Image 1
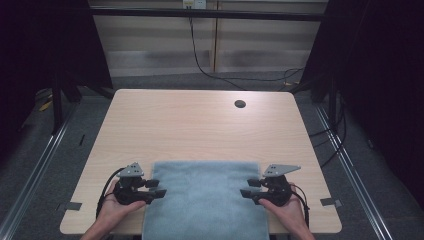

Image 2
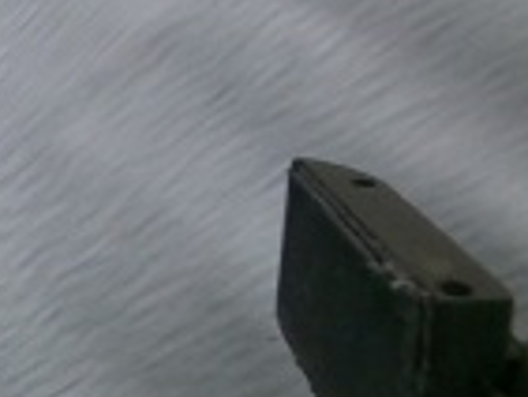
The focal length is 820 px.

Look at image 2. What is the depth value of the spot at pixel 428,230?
90 mm
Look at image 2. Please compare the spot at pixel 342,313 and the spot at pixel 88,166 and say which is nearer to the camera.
The spot at pixel 342,313
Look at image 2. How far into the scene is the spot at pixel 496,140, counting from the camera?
175 mm
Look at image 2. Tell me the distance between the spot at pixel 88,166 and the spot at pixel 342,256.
91 mm
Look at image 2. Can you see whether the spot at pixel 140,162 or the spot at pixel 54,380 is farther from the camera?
The spot at pixel 140,162
